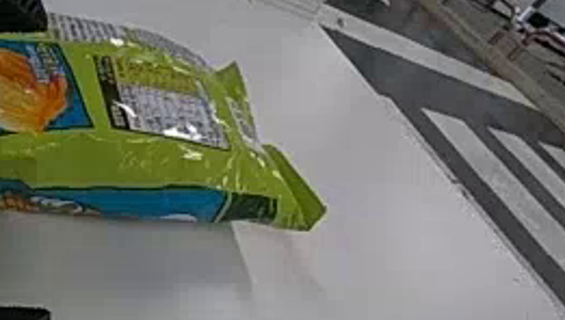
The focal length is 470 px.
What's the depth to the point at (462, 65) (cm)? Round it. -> I'd say 550cm.
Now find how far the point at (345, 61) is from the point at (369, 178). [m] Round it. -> That's roughly 0.27m.
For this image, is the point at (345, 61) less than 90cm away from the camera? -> Yes
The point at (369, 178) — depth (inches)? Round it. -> About 17in.
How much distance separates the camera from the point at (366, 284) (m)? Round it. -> The camera is 0.33m from the point at (366, 284).
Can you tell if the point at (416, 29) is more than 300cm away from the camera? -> Yes
